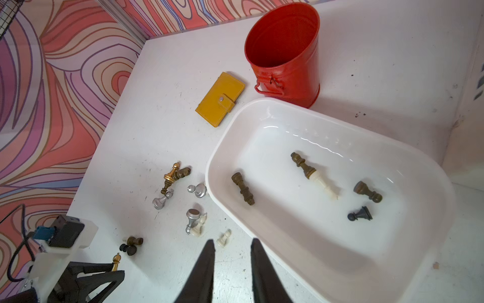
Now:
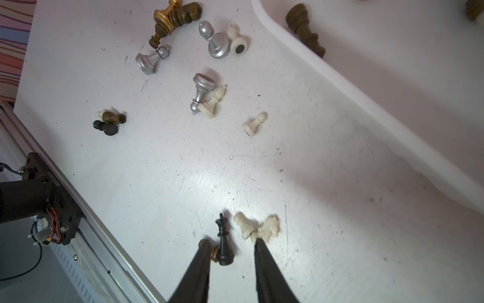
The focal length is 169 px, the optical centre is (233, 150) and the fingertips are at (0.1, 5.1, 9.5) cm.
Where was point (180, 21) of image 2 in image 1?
[178, 177]
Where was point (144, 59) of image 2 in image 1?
[157, 201]
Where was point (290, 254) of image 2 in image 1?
out of view
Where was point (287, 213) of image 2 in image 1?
out of view
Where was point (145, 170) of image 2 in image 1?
[155, 282]
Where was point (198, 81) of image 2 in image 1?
[189, 215]
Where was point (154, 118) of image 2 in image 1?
[162, 238]
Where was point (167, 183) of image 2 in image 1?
[171, 291]
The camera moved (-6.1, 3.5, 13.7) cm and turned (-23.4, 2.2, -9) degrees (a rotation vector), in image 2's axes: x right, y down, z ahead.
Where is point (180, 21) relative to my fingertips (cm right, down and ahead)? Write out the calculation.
Match in image 1: (178, 177)
Lens distortion: small, but non-square pixels can throw off triangulation
Depth by eye ≈ 21.0 cm
Right of the camera ≈ -6.6 cm
Down from the camera ≈ -14.9 cm
Offset = (right, down, depth) − fingertips = (-6.6, -14.9, 21.0) − (0.1, 5.1, 9.5) = (-6.7, -20.0, 11.5) cm
Is that point where the fingertips would close? no
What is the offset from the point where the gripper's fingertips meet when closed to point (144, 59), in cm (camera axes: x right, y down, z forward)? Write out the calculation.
Match in image 1: (157, 201)
Lens distortion: small, but non-square pixels can throw off triangulation
Depth by eye ≈ 21.9 cm
Right of the camera ≈ -11.5 cm
Down from the camera ≈ -11.0 cm
Offset = (right, down, depth) − fingertips = (-11.5, -11.0, 21.9) − (0.1, 5.1, 9.5) = (-11.6, -16.1, 12.4) cm
Is that point where the fingertips would close? no
